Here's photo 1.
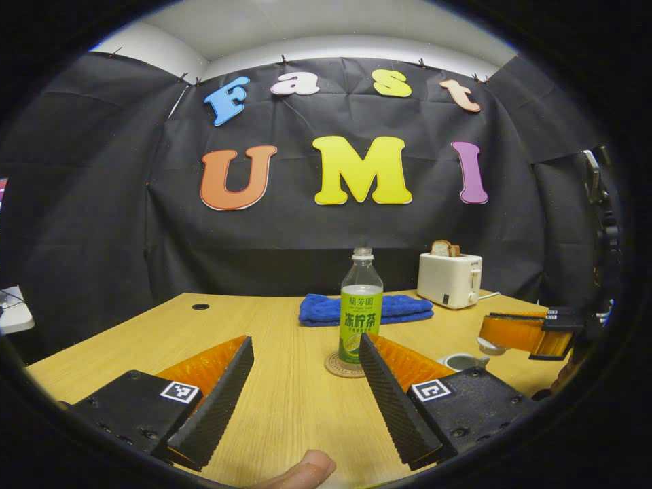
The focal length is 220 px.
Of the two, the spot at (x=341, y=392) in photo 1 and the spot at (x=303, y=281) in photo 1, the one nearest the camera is the spot at (x=341, y=392) in photo 1.
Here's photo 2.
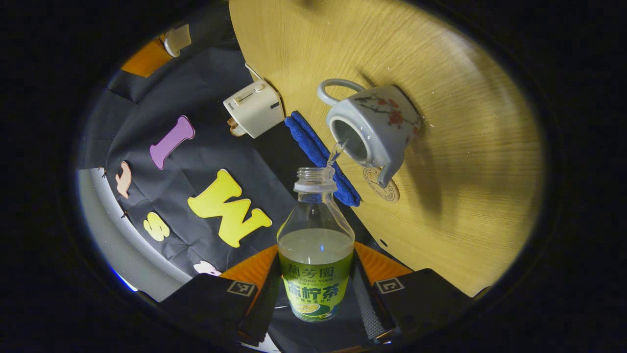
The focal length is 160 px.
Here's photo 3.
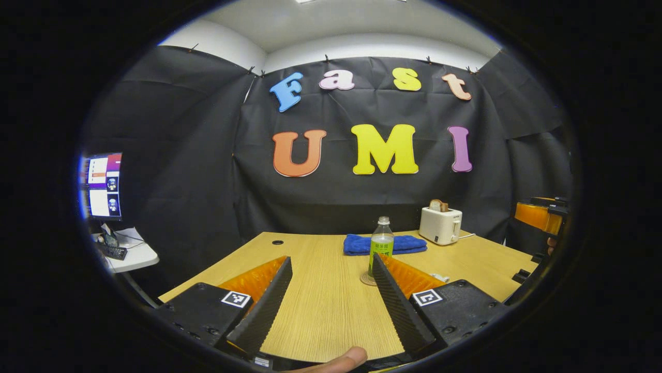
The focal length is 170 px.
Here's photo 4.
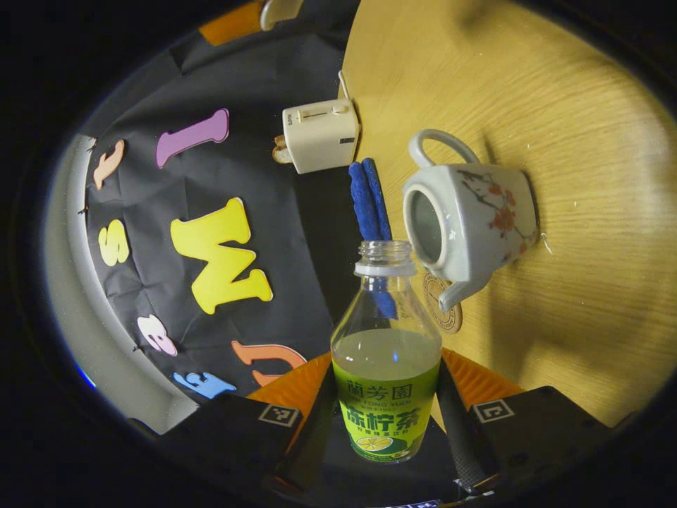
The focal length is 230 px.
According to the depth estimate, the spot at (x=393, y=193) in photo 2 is 26.3 centimeters from the camera.
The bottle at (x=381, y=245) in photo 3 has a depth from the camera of 36.0 centimeters.
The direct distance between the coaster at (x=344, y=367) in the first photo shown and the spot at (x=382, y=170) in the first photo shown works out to 67.4 centimeters.
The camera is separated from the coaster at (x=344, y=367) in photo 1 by 27.5 centimeters.
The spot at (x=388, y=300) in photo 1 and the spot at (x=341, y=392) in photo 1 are 33.7 centimeters apart.
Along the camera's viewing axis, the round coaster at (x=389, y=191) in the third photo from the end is 27.5 centimeters out.
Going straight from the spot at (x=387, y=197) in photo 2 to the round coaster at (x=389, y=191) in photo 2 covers 2.9 centimeters.
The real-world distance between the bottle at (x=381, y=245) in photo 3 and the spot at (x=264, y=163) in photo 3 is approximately 73.7 centimeters.
